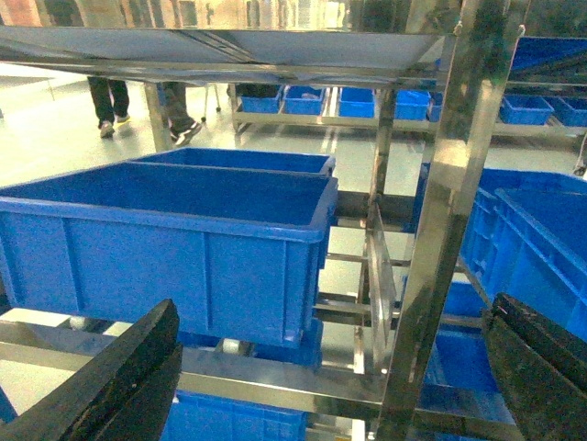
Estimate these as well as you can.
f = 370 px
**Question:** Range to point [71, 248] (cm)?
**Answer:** I'd estimate 48.1 centimeters.

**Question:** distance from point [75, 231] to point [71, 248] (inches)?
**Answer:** Around 1.1 inches, point to point.

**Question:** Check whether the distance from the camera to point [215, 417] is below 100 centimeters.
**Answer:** Yes

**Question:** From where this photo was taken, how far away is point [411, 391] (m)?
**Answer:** Around 0.400 meters.

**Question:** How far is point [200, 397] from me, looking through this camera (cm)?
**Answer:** Approximately 63.6 centimeters.

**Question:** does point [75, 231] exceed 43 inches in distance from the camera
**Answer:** No

